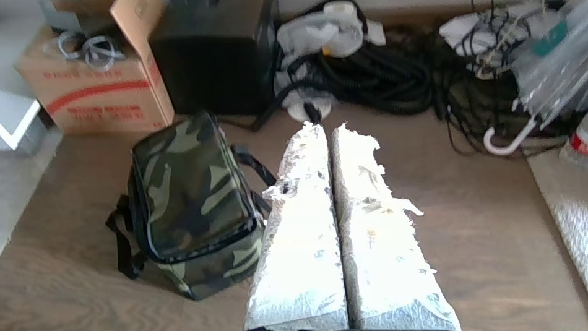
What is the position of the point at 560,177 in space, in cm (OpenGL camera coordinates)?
(59.2, -2.7, -88.5)

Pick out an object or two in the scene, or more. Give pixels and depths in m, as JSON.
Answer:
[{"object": "camouflage bag", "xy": [190, 203], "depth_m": 0.717}]

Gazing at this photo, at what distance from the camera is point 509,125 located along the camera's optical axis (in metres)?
0.975

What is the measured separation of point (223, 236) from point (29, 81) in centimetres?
66.0

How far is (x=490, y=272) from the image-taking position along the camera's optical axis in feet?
2.508

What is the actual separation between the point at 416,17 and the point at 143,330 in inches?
45.46

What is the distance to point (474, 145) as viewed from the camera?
965mm

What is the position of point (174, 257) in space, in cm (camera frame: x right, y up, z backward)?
(-19.7, -15.2, -66.1)

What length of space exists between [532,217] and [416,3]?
74.9 cm

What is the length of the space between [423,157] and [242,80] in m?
0.474

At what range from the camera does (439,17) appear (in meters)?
1.264

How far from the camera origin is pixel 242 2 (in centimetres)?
98.5

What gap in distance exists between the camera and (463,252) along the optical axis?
0.795m

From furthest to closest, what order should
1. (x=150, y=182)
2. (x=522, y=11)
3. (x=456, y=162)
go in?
(x=522, y=11)
(x=456, y=162)
(x=150, y=182)

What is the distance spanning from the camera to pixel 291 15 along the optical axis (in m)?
1.278

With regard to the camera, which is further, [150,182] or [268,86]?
[268,86]

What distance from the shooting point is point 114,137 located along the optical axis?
1.074m
